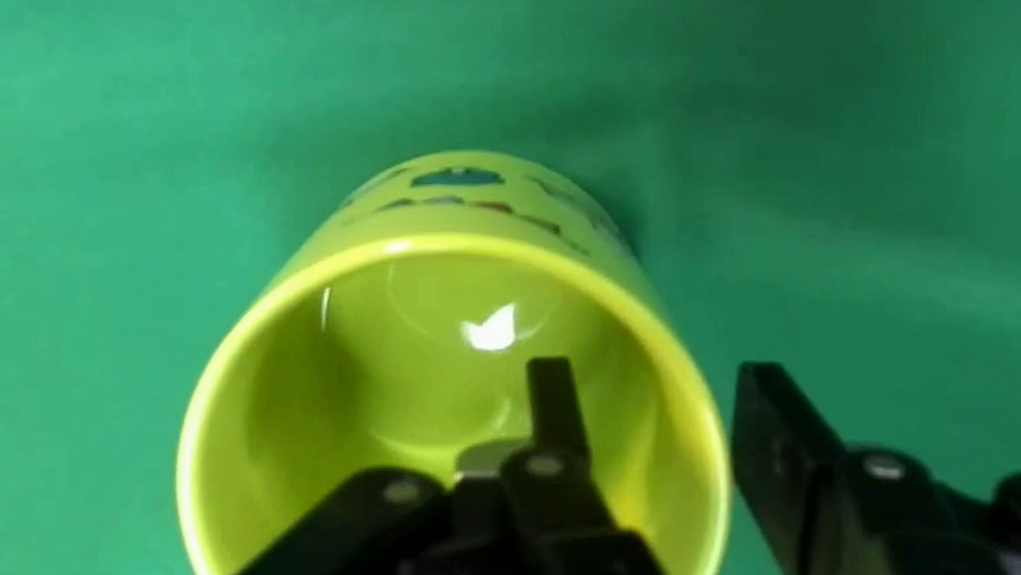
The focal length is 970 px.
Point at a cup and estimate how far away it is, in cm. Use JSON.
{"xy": [456, 350], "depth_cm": 23.9}
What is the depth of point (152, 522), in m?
0.255
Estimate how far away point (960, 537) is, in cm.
10.4
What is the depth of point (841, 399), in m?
0.242
